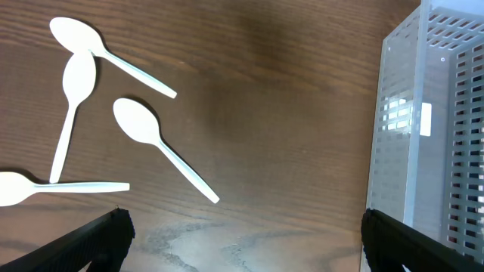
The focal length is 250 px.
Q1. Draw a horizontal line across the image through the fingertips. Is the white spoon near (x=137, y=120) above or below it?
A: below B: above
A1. B

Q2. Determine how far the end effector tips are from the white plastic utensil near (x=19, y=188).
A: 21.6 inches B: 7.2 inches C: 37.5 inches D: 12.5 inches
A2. D

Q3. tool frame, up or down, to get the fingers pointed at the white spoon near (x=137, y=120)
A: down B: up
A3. A

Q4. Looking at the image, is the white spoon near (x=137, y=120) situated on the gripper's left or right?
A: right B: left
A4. B

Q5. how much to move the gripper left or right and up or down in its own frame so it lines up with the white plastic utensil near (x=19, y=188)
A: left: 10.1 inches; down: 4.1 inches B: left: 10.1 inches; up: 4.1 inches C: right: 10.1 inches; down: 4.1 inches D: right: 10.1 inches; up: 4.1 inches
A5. A

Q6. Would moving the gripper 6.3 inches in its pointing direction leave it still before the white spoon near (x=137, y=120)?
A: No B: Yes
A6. B

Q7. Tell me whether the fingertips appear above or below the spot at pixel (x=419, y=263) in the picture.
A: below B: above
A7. B

